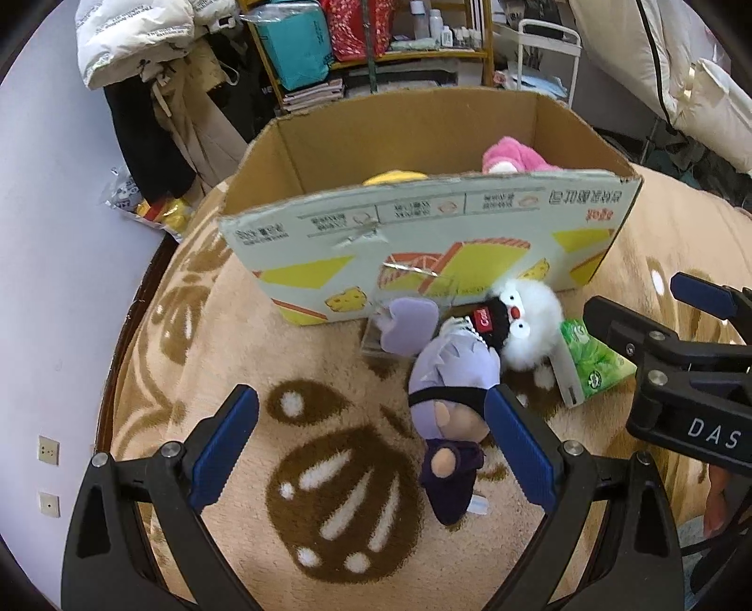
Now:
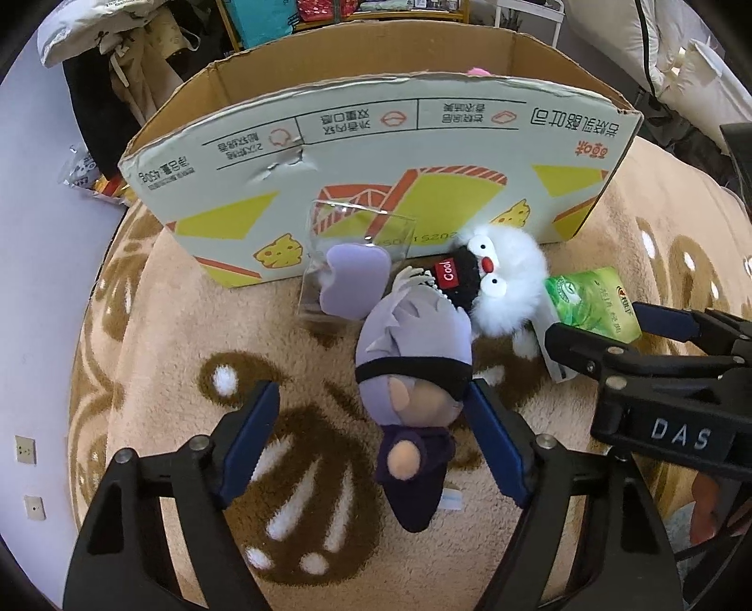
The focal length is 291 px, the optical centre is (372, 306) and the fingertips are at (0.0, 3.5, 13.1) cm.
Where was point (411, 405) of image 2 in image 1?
[451, 423]
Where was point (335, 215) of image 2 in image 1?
[396, 274]
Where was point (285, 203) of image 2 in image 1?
[358, 264]
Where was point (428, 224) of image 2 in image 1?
[468, 280]
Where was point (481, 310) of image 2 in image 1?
[509, 350]
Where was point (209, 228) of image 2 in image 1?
[291, 278]
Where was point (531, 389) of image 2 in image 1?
[548, 414]
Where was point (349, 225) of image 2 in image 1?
[406, 282]
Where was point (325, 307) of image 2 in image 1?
[385, 346]
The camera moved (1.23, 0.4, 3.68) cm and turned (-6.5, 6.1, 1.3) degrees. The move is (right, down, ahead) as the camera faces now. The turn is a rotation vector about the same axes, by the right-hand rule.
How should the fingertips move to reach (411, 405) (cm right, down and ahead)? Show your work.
Match in image 1: (451, 423)
Lens distortion: too large to triangulate
Depth by eye ≈ 10.0 cm
Right of the camera ≈ 1.4 cm
Down from the camera ≈ 3.6 cm
Offset = (right, down, depth) - fingertips = (1.4, 3.6, 10.0) - (0.0, 3.5, 13.1) = (1.4, 0.1, -3.1) cm
Between the fingers? maybe
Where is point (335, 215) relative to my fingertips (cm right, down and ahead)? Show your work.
Match in image 1: (396, 274)
Lens distortion: small
Corrected for the turn = (396, 274) rotated by (6.5, -6.1, -1.3) degrees = (364, 240)
Disparity in x = 364 - 335 = 29 px
Pixels from centre = 364 - 372 = -8 px
Depth = (focal length · move right - pixels from centre · move ahead) / disparity = (291 · 1.23 - (-8) · 3.68) / 29 = (357.93 - (-29.44)) / 29 = 387.37 / 29 = 13.4 cm
Right of the camera ≈ -1.8 cm
Down from the camera ≈ -4.3 cm
Offset = (right, down, depth) - fingertips = (-1.8, -4.3, 13.4) - (0.0, 3.5, 13.1) = (-1.8, -7.8, 0.3) cm
Between the fingers? no
